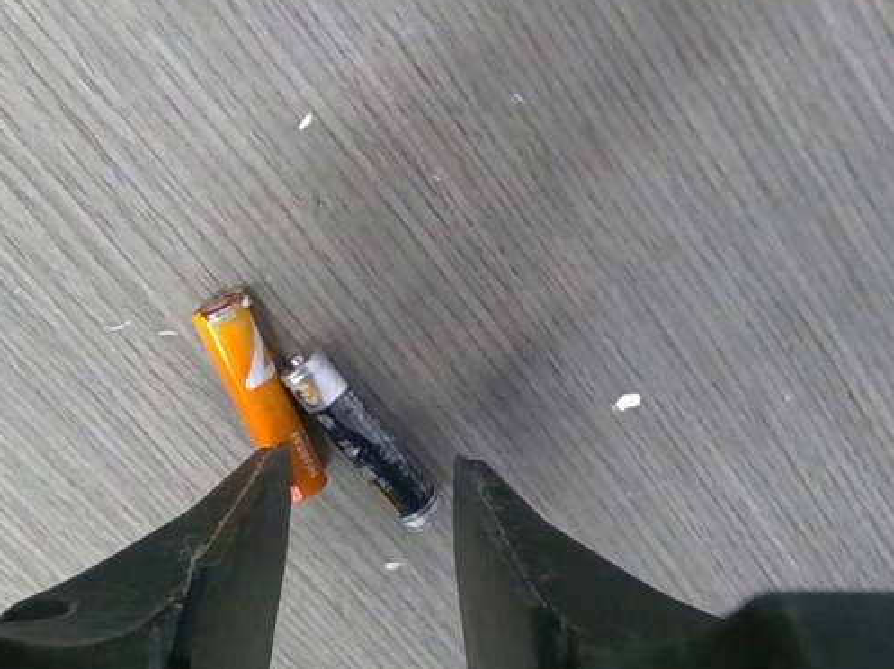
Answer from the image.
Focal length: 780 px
In the camera image, is it false that the dark battery at pixel (366, 441) isn't on the orange battery at pixel (223, 317)'s left? no
Which edge of the image, left or right, should be trimmed inward to remove the dark battery at pixel (366, 441) while keeping the orange battery at pixel (223, 317)? right
With pixel rows counted downward from the top edge, which has the smaller row number, the dark battery at pixel (366, 441) or the orange battery at pixel (223, 317)? the orange battery
